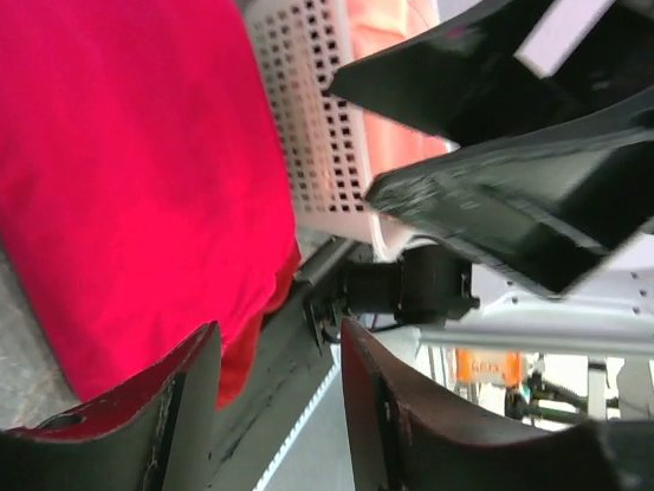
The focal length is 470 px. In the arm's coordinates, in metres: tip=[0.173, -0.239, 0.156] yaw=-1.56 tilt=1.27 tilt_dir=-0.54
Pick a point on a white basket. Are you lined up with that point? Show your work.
White basket: pixel (297, 26)
Going straight down, the gripper lands at: (18, 323)
Offset right in the picture ≈ 0.169 m
Offset up in the picture ≈ 0.223 m
Picture right, in the arm's axes = (cos(yaw), sin(yaw)) = (cos(-1.56), sin(-1.56)) = (0.011, -1.000)
Picture up, in the arm's axes = (-sin(yaw), cos(yaw)) = (1.000, 0.011)
Move = offset right × picture right + offset up × picture up = 0.169 × (0.011, -1.000) + 0.223 × (1.000, 0.011) = (0.225, -0.167) m
New position = tip + move = (0.173, -0.239) + (0.225, -0.167) = (0.398, -0.406) m
Length of the move = √(0.225² + (-0.167)²) = 0.280 m
Lined up (within 0.02 m)? 0.280 ≥ 0.02, so no
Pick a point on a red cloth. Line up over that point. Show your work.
Red cloth: pixel (108, 111)
Going straight down, the gripper lands at: (18, 323)
Offset right in the picture ≈ 0.024 m
Offset up in the picture ≈ 0.109 m
Picture right, in the arm's axes = (cos(yaw), sin(yaw)) = (cos(-1.56), sin(-1.56)) = (0.011, -1.000)
Picture up, in the arm's axes = (-sin(yaw), cos(yaw)) = (1.000, 0.011)
Move = offset right × picture right + offset up × picture up = 0.024 × (0.011, -1.000) + 0.109 × (1.000, 0.011) = (0.109, -0.023) m
New position = tip + move = (0.173, -0.239) + (0.109, -0.023) = (0.282, -0.262) m
Length of the move = √(0.109² + (-0.023)²) = 0.111 m
Lined up before the move (within 0.02 m)? 0.111 ≥ 0.02, so no
